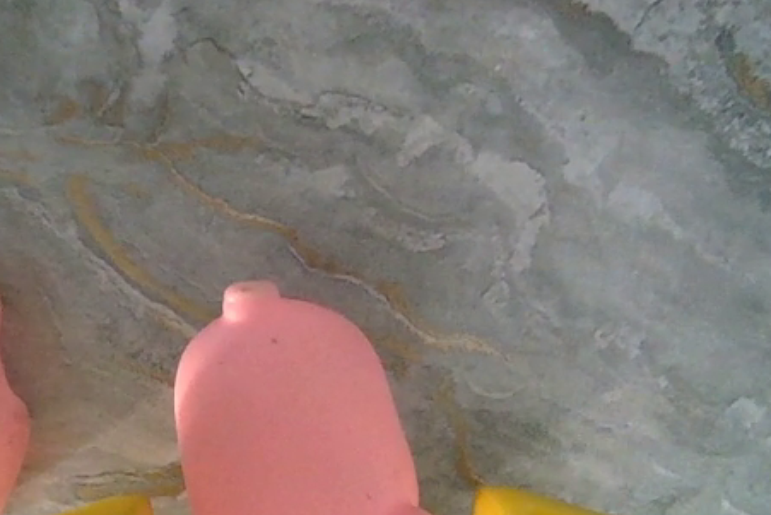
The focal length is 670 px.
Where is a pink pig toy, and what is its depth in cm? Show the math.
Location: (298, 466)
Endpoints: (182, 457), (413, 461)
Size in the image = √((413 − 182)² + (461 − 457)²) = 231 px
Real size ≈ 2.9 cm
Distance from the camera = focal length × real size / size in the image = 670 × 2.9 / 231 = 8.4 cm
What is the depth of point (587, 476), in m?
0.104
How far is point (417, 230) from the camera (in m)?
0.105
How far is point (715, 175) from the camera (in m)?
0.103
